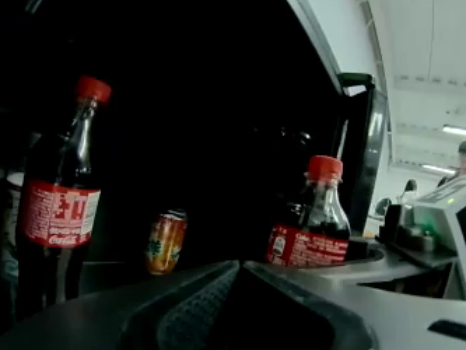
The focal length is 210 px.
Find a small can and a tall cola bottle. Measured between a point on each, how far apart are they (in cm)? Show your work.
Small can: pixel (164, 242), depth ≈ 32.8 cm
Tall cola bottle: pixel (56, 203), depth ≈ 11.4 cm
Offset in the image plane ≈ 10.5 cm
Depth offset = 32.8 − 11.4 = 21.4 cm
Distance = √(offset in the image plane² + depth offset²) = √(10.5² + 21.4²) = 23.8 cm
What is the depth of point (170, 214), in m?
0.335
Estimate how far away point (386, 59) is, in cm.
202.3
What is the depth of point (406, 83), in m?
2.426
